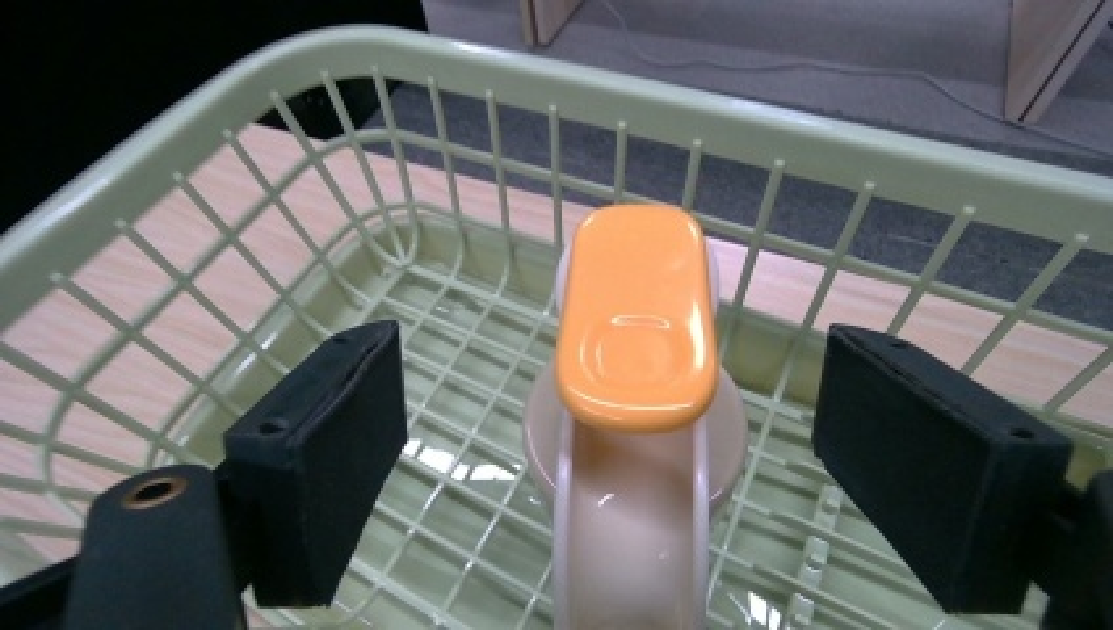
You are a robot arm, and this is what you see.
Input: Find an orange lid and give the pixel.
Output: [636, 316]
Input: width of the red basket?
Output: Not in this picture.
